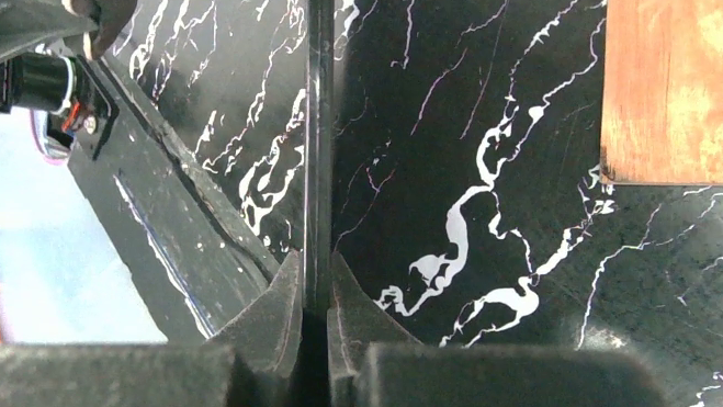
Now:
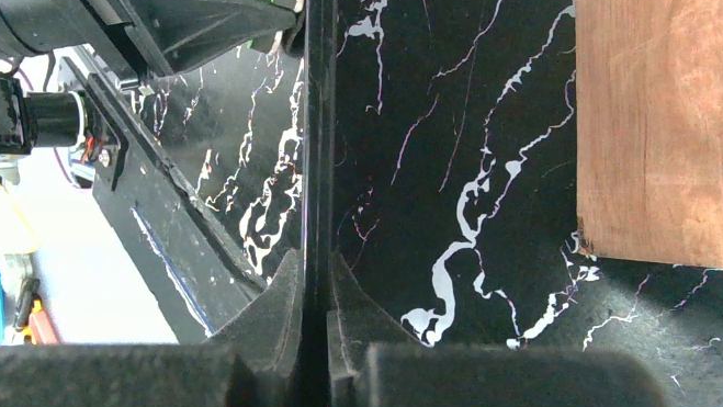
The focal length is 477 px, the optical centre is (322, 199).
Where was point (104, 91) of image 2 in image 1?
[98, 61]
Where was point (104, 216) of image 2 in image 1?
[79, 187]
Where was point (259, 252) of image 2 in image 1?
[258, 212]
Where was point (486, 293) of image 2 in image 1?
[501, 233]
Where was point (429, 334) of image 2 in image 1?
[438, 279]
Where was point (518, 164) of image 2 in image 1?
[541, 109]
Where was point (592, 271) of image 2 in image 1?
[608, 204]
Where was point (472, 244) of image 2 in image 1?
[490, 187]
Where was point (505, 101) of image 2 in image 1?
[532, 52]
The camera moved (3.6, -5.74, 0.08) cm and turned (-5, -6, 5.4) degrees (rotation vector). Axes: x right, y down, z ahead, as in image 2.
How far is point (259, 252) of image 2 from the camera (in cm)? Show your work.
Match in image 1: (258, 212)
Lens distortion: small
Without the rotation = (258, 212) rotated by (5, 6, -5.4) degrees = (308, 174)
Parallax in y = 174 - 252 = -78 px
Pixels from centre = 174 - 199 = -25 px
Depth = (focal length * move down - pixels from centre * move ahead) / parallax = (477 * (-5.74) - (-25) * 0.08) / (-78) = (-2737.98 - (-2)) / (-78) = -2735.98 / (-78) = 35.1 cm
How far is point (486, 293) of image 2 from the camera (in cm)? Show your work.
Match in image 1: (501, 233)
Lens distortion: small
Without the rotation = (501, 233) rotated by (5, 6, -5.4) degrees = (561, 172)
Parallax in y = 172 - 293 = -121 px
Pixels from centre = 172 - 199 = -27 px
Depth = (focal length * move down - pixels from centre * move ahead) / parallax = (477 * (-5.74) - (-27) * 0.08) / (-121) = (-2737.98 - (-2.16)) / (-121) = -2735.82 / (-121) = 22.6 cm
